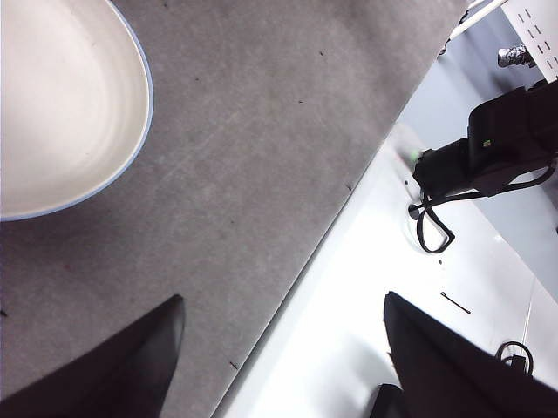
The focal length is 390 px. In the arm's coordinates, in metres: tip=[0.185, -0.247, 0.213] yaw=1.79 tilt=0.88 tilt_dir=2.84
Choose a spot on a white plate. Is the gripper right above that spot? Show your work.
White plate: at (60, 95)
Going straight down, the gripper lands at: (144, 341)
Offset right in the image ≈ -0.082 m
Offset up in the image ≈ 0.158 m
Image right, in the arm's axes = (cos(yaw), sin(yaw)) = (cos(1.79), sin(1.79)) = (-0.217, 0.976)
Image up, in the arm's axes = (-sin(yaw), cos(yaw)) = (-0.976, -0.217)
Move = offset right × image right + offset up × image up = -0.082 × (-0.217, 0.976) + 0.158 × (-0.976, -0.217) = (-0.136, -0.114) m
Goal = tip + move = (0.185, -0.247) + (-0.136, -0.114) = (0.049, -0.361) m
Length of the move = √((-0.136)² + (-0.114)²) = 0.177 m
Lined up (within 0.02 m)? 0.177 ≥ 0.02, so no
